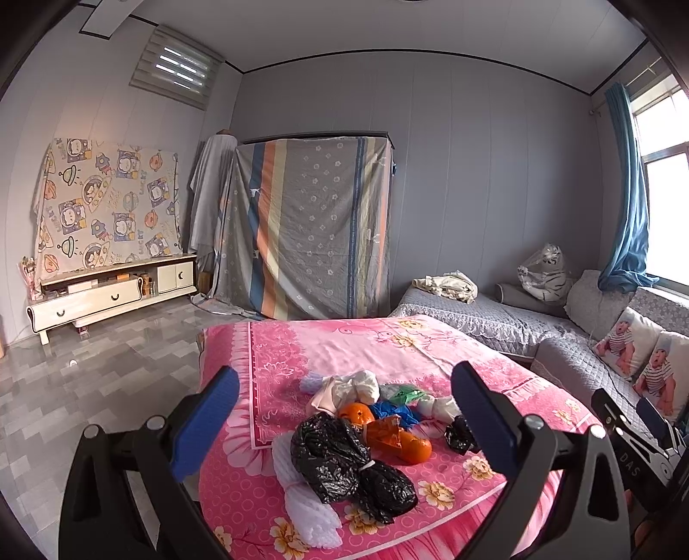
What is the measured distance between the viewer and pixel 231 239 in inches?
93.43

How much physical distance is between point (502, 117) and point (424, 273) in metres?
1.840

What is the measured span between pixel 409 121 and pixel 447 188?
78.1 cm

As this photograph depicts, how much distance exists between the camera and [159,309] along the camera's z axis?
2.077m

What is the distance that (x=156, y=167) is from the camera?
190.1cm

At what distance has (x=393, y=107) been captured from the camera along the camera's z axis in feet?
7.064

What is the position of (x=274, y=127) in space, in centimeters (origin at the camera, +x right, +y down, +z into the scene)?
(-81.8, -190.6, 254.8)

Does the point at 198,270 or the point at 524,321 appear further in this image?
the point at 198,270

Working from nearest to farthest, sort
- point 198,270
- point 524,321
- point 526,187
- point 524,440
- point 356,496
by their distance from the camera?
point 524,440
point 356,496
point 524,321
point 526,187
point 198,270

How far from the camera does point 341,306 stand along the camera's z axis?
2.141 m

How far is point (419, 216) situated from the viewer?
2.316m

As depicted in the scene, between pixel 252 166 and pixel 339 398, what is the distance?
2.391 meters

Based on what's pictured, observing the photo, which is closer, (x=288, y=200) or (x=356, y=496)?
(x=356, y=496)

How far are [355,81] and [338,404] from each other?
305.2 cm

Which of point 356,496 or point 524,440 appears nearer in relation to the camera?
point 524,440

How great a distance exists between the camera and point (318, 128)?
2.410m

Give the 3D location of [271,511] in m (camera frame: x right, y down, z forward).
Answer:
(-0.079, 0.236, 0.205)

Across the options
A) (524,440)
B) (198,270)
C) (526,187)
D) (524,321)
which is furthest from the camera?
(198,270)

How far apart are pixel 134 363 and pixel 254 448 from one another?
60.00 inches

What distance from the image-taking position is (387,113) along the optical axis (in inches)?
86.05

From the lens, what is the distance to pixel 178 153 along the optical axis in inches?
83.70

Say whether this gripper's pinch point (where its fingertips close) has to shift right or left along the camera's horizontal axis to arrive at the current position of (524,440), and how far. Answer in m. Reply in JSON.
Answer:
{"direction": "right", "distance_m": 0.056}

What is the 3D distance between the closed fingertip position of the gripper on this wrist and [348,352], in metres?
0.511

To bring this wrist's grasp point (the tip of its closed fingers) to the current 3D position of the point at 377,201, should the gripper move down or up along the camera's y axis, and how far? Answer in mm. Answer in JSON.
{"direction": "up", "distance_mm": 727}

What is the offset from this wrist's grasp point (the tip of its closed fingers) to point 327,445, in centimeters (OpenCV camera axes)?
(-1.9, 12.5, 11.4)

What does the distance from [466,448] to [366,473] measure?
0.169 meters

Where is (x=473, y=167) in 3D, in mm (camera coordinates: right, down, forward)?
(1198, -1170, 2066)
